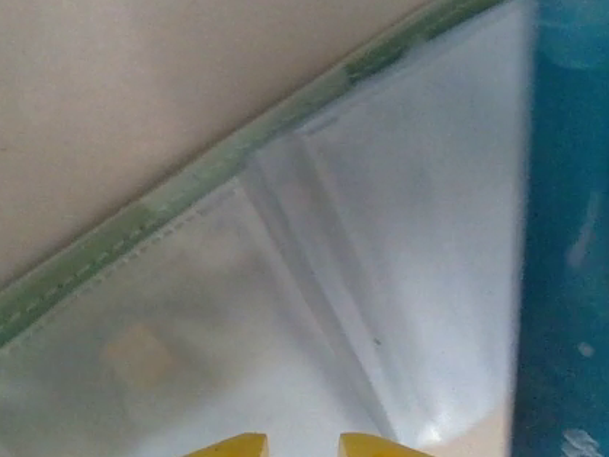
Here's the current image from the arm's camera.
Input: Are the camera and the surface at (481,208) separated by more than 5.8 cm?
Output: Yes.
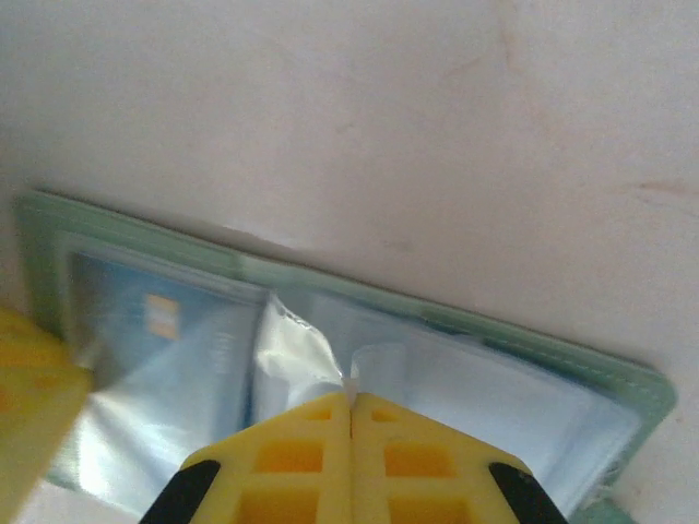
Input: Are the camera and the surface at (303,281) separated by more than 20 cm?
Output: No.
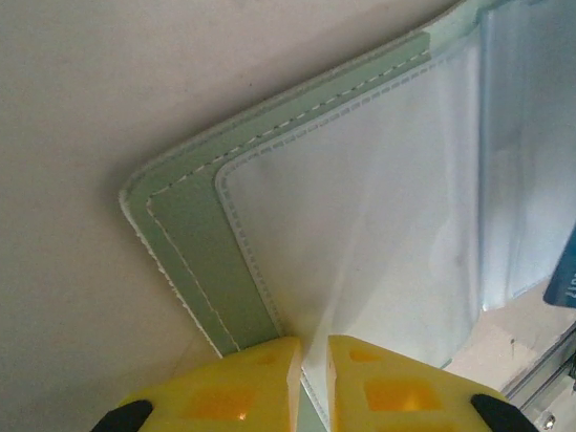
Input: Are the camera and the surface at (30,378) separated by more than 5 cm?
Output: Yes.
